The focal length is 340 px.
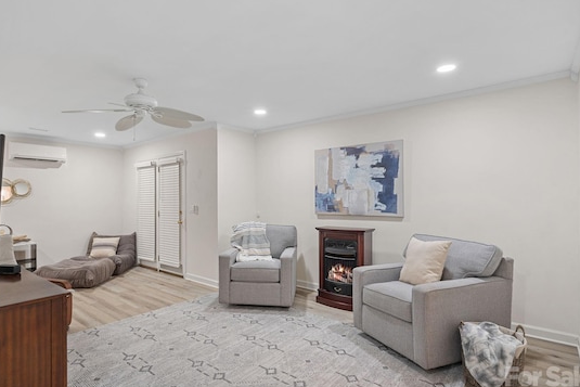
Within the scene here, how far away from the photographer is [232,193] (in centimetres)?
492

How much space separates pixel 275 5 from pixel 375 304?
92.0 inches

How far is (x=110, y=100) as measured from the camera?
355cm

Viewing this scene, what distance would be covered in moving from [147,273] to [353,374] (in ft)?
13.9

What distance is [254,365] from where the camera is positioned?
2.53 metres

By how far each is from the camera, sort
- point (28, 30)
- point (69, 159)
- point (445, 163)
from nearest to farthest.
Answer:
point (28, 30), point (445, 163), point (69, 159)

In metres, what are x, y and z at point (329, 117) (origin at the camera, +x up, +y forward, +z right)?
(0.99, 4.51, 0.50)

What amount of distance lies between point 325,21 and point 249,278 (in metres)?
2.69

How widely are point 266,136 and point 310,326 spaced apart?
293cm

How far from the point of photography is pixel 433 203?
12.3 feet

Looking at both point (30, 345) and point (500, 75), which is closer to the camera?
point (30, 345)

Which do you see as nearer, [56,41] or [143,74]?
[56,41]

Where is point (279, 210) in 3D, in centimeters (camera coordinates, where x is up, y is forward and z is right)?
(-26, 501, -17)

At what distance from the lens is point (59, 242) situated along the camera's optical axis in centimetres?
557

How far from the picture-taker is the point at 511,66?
2.91 m

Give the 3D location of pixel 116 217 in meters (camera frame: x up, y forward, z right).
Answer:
(-0.47, 6.45, -3.40)

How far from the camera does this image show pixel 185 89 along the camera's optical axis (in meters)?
3.33

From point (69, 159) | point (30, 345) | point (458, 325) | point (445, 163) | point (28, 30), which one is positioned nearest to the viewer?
point (30, 345)

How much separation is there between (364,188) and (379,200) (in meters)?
0.24

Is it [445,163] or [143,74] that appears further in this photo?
[445,163]

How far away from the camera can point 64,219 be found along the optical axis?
18.5 ft

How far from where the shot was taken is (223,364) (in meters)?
2.53

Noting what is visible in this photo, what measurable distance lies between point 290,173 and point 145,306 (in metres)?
2.54
